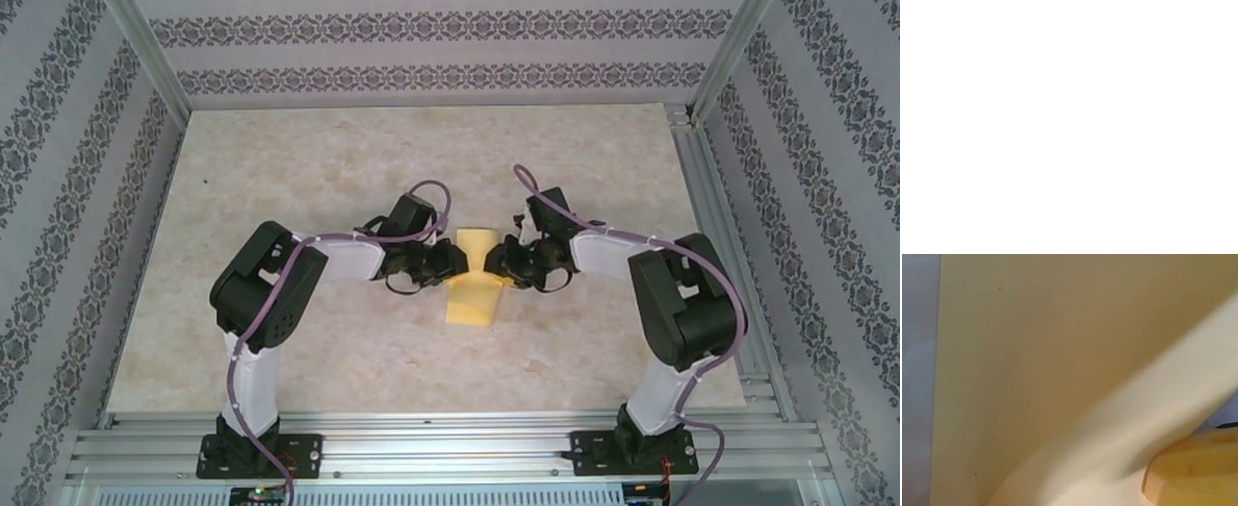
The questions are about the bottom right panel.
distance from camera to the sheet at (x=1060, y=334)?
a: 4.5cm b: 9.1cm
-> b
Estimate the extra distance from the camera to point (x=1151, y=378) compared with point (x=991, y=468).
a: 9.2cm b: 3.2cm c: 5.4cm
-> b
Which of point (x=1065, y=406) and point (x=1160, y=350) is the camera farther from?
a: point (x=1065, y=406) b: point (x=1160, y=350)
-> b
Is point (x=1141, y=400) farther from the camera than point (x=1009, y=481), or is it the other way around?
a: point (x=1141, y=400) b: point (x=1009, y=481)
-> a
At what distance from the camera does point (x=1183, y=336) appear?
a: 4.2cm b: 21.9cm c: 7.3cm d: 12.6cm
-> d
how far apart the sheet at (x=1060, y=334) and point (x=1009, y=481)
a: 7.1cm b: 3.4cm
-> b
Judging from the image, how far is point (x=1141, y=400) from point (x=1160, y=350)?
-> 1.6cm
